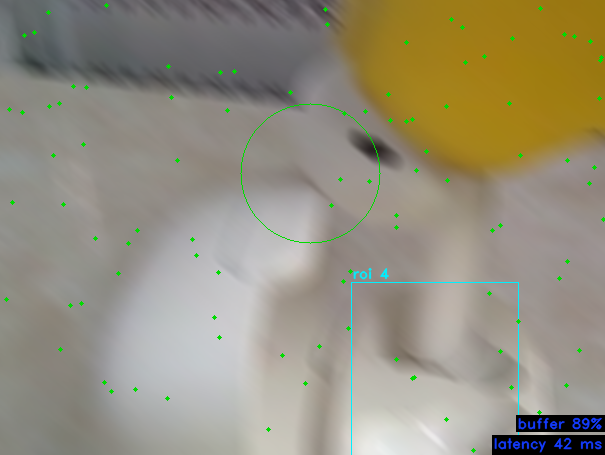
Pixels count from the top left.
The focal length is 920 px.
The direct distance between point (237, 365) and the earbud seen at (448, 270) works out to 2.7 cm.
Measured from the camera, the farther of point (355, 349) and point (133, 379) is point (355, 349).
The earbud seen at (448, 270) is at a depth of 8.7 cm.
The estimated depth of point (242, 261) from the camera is 7.6 cm.
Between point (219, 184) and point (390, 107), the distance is 58.4 cm.
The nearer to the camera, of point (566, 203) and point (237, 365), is point (237, 365).
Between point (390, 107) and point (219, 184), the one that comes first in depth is point (390, 107).
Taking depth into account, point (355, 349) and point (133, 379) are 3.0 cm apart.
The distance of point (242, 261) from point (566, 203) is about 54.7 cm.
